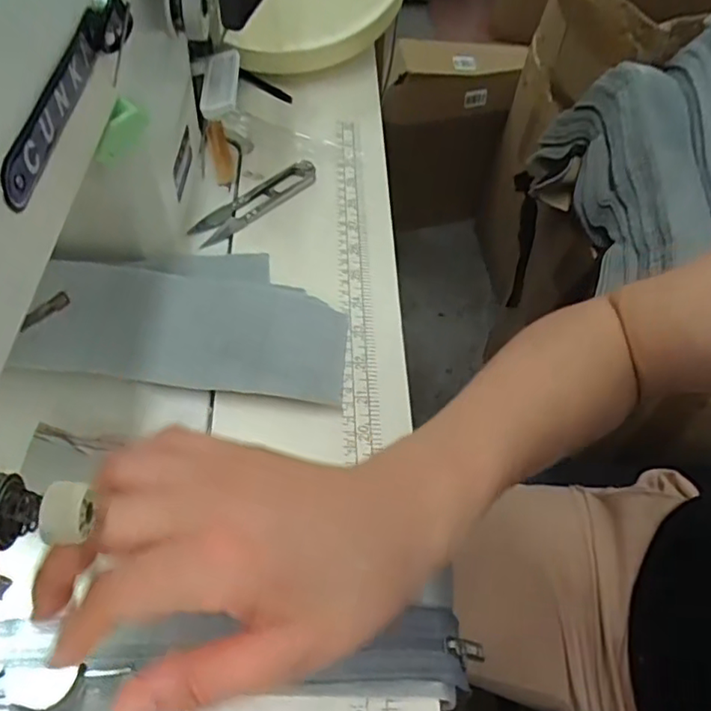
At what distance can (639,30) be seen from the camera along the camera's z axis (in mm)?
786

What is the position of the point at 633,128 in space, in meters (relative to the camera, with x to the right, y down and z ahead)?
(0.333, -0.272, 0.710)

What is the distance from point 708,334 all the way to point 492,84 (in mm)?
934

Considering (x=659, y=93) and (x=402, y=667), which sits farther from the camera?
(x=659, y=93)

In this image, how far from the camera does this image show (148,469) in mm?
235

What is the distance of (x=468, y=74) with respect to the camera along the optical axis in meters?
1.088

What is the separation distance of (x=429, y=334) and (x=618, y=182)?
54.1 centimetres

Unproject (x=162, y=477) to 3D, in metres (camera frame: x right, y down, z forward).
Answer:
(-0.075, 0.048, 0.232)

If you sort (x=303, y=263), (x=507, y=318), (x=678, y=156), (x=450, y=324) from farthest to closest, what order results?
1. (x=450, y=324)
2. (x=507, y=318)
3. (x=678, y=156)
4. (x=303, y=263)

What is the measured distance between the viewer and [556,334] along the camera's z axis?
1.150 feet

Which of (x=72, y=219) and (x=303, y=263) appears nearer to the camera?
(x=72, y=219)

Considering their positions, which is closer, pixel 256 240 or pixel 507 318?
pixel 256 240

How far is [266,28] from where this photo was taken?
0.505 metres

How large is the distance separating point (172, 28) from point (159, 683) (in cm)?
37.2

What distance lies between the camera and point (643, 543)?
0.465 meters

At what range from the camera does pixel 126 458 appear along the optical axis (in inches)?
9.40

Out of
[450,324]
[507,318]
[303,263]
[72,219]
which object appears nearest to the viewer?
[72,219]

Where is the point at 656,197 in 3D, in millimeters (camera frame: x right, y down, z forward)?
(333, -174, 656)

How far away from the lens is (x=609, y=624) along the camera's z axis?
0.441 metres

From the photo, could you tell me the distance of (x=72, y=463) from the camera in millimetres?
323

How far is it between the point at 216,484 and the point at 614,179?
0.678 metres

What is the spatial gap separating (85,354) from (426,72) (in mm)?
914

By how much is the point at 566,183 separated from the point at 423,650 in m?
0.691
